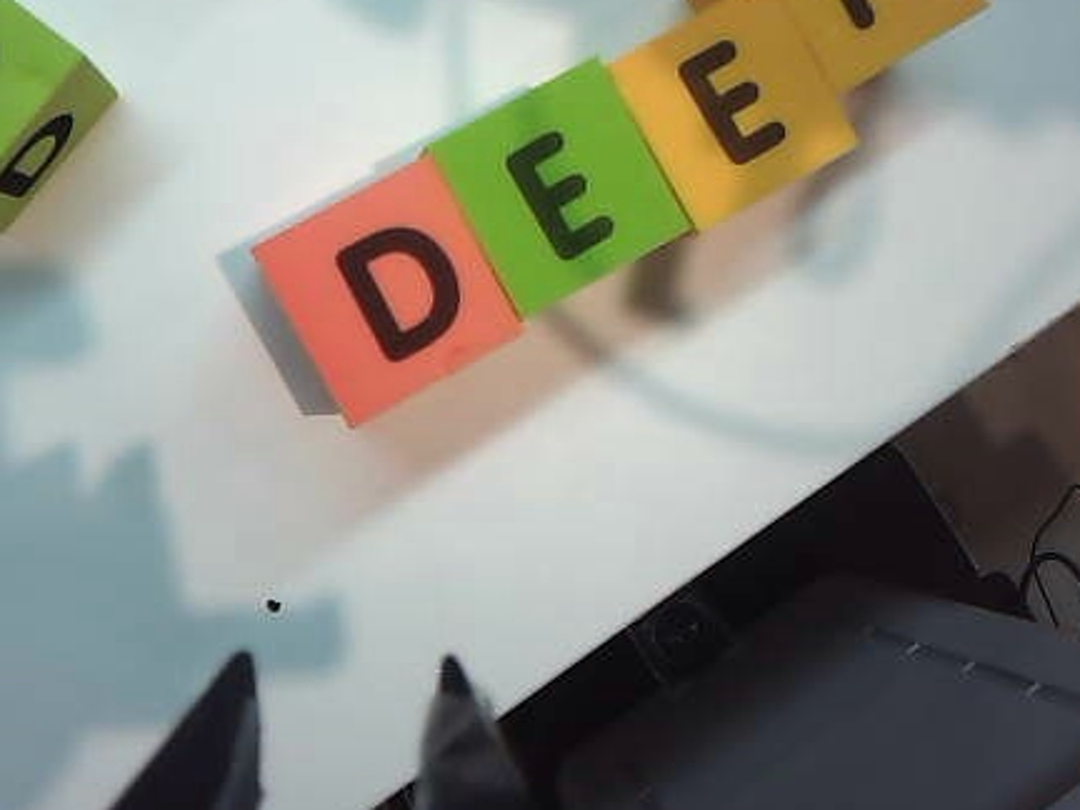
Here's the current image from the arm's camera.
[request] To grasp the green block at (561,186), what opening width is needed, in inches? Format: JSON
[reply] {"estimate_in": 1.9}
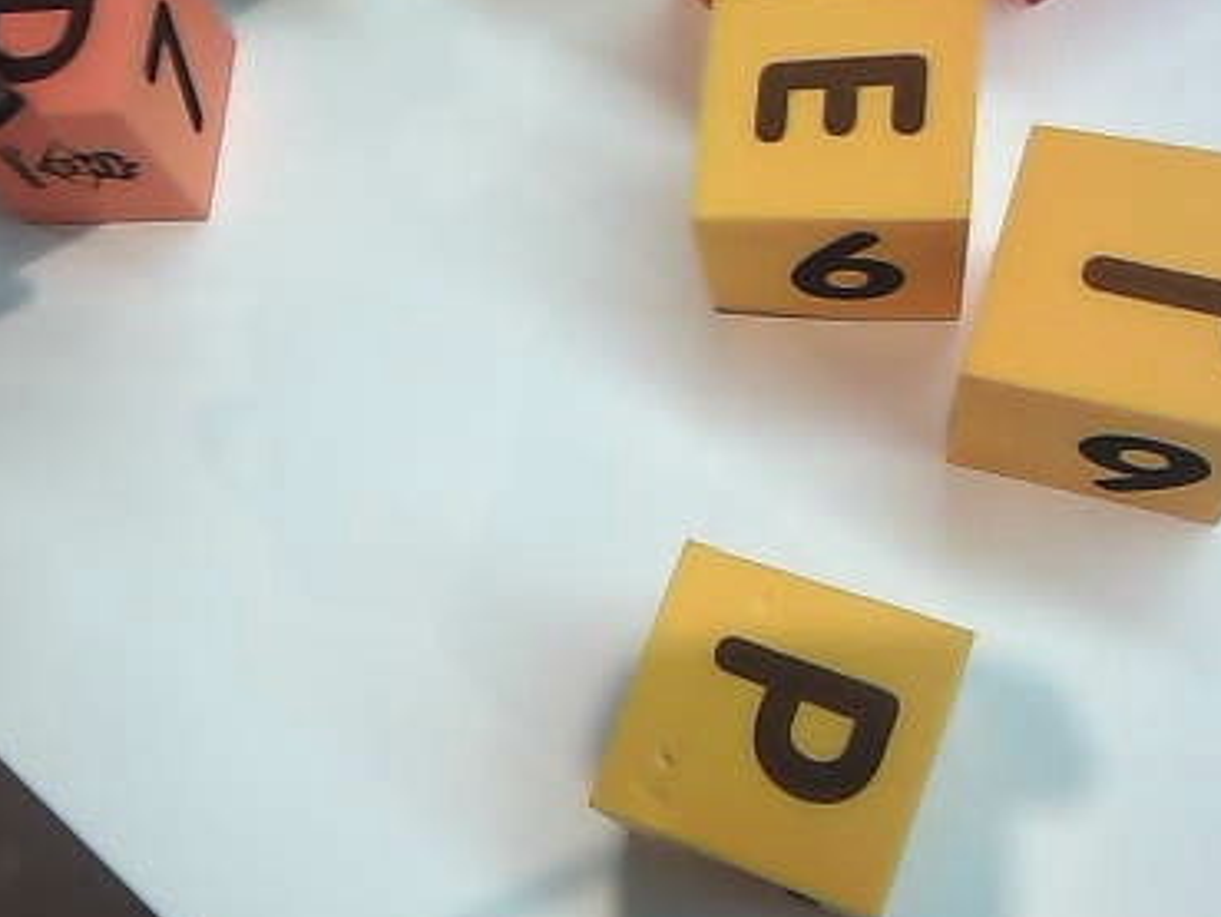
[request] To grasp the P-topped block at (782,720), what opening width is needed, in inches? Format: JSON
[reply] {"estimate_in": 2.0}
